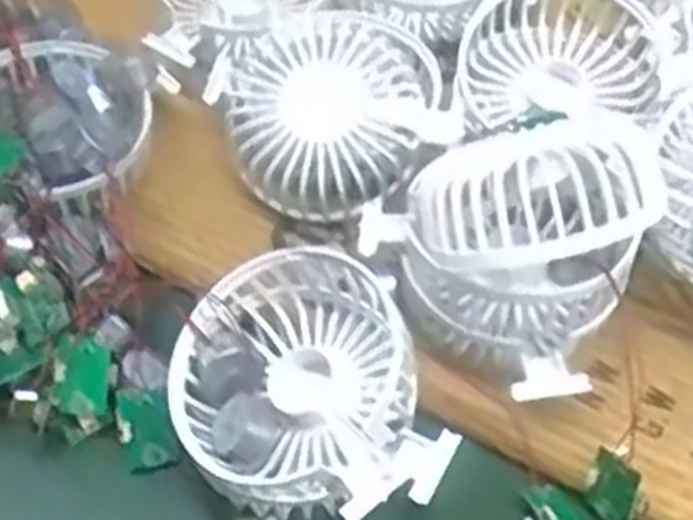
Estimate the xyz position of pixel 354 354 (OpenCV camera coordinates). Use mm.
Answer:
(3, 35, 400)

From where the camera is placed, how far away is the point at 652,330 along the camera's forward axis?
453mm

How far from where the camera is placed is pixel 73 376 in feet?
1.345

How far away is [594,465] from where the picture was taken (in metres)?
0.402

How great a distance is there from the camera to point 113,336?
1.405 ft

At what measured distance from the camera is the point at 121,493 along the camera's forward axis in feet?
1.330

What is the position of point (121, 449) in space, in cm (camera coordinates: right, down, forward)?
(-8.6, 7.2, 41.1)

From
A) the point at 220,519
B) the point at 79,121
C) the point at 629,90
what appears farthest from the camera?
the point at 629,90

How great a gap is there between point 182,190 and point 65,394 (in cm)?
11.8

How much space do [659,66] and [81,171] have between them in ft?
0.851

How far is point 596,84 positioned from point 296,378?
0.698 feet

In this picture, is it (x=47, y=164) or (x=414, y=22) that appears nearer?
(x=47, y=164)

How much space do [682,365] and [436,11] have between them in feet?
0.690

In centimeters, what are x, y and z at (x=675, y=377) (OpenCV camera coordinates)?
(13.1, 4.7, 44.1)

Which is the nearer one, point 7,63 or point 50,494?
point 50,494

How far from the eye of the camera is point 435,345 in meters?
0.438

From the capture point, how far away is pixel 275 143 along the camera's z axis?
1.521 ft

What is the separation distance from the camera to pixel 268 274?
42.0 centimetres

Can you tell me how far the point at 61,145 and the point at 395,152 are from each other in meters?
0.141

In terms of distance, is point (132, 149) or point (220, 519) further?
point (132, 149)

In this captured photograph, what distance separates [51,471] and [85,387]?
0.035 metres

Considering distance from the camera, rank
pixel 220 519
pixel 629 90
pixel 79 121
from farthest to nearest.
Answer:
1. pixel 629 90
2. pixel 79 121
3. pixel 220 519

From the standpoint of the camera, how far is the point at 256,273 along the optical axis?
41.8cm
